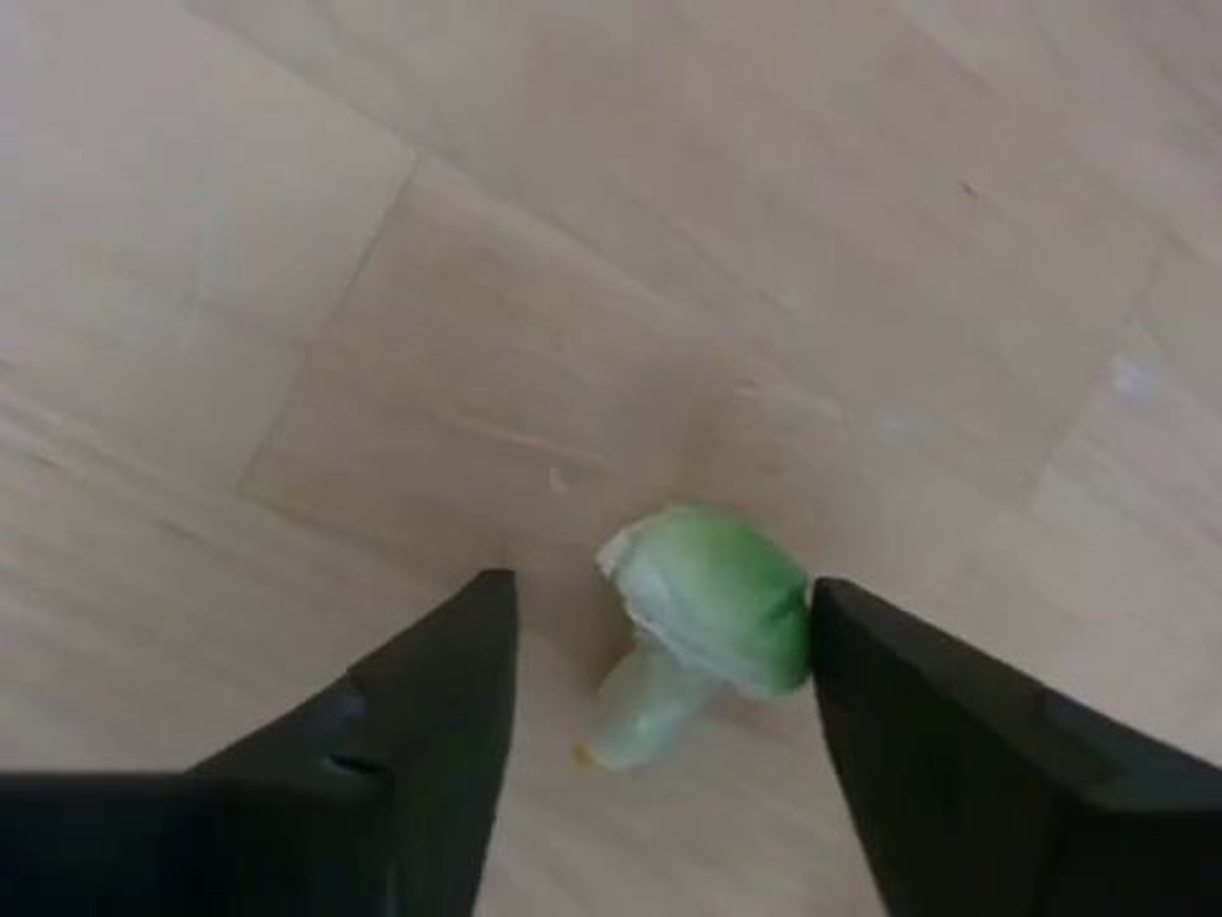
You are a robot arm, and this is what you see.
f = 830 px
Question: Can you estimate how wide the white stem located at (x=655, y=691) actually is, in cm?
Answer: 1.1 cm

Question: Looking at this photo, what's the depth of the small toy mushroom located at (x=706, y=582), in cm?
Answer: 10.2 cm

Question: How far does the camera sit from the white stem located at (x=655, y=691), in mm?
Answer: 109 mm

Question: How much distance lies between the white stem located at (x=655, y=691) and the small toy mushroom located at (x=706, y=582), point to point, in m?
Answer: 0.018 m

